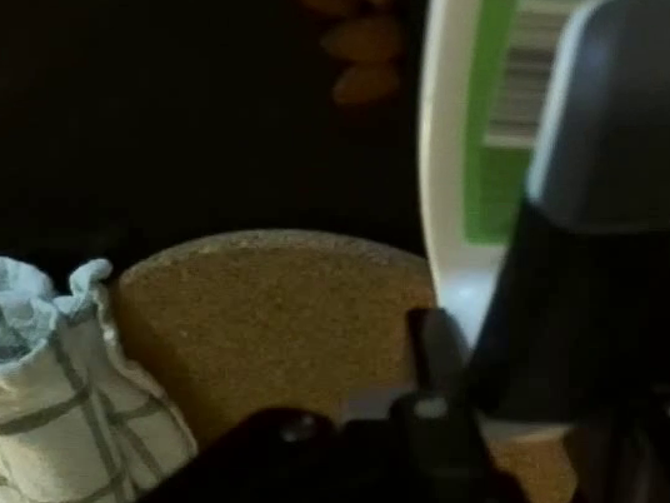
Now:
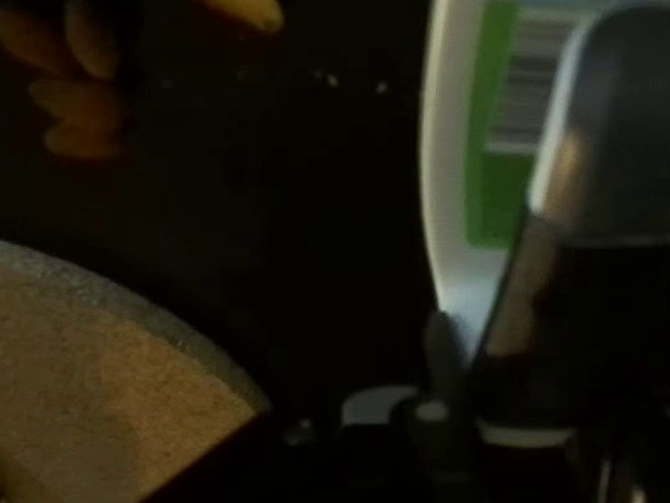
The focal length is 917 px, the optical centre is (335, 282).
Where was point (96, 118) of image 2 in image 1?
[377, 59]
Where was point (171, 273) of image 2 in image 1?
hidden
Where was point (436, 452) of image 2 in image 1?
on the gripper
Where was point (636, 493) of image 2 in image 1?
on the gripper
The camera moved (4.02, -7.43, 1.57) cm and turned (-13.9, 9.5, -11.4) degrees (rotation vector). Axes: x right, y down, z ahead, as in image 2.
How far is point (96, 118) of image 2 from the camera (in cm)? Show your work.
Match in image 1: (377, 59)
Lens distortion: small
With the camera's turn undone = (377, 59) rotated by (13.9, -9.5, 11.4) degrees = (293, -198)
Shift in y = -198 − 118 = -316 px
Pixels from centre = -198 − 282 = -480 px
Depth = (focal length × move down − pixels from centre × move ahead) / shift = (917 × (-7.43) − (-480) × 1.57) / (-316) = (-6813.31 − (-753.6)) / (-316) = -6059.71 / (-316) = 19.2 cm
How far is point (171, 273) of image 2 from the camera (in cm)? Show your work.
Match in image 1: hidden, so can't triangulate
Estimated depth ≈ 23.5 cm
